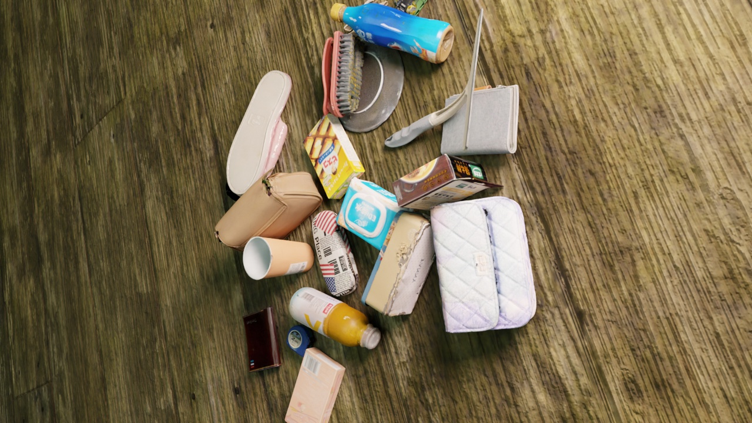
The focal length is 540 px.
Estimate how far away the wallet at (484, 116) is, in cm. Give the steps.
Edges: (442, 126), (518, 125)
Physical size ≈ 11.7 cm
Apparent size = √((518 - 442)² + (126 - 125)²) = 76 px
Distance from the camera = focal length × physical size / apparent size = 540 × 11.7 / 76 = 83.1 cm
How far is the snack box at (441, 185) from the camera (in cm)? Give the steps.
Edges: (395, 196), (483, 168)
Physical size ≈ 14.0 cm
Apparent size = √((483 - 395)² + (196 - 168)²) = 92 px
Distance from the camera = focal length × physical size / apparent size = 540 × 14.0 / 92 = 82.2 cm
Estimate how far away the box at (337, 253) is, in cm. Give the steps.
Edges: (321, 211), (347, 294)
Physical size ≈ 16.2 cm
Apparent size = √((347 - 321)² + (294 - 211)²) = 87 px
Distance from the camera = focal length × physical size / apparent size = 540 × 16.2 / 87 = 100.6 cm
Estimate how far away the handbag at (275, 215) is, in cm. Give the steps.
Edges: (228, 246), (310, 174)
Physical size ≈ 21.1 cm
Apparent size = √((310 - 228)² + (246 - 174)²) = 109 px
Distance from the camera = focal length × physical size / apparent size = 540 × 21.1 / 109 = 104.5 cm
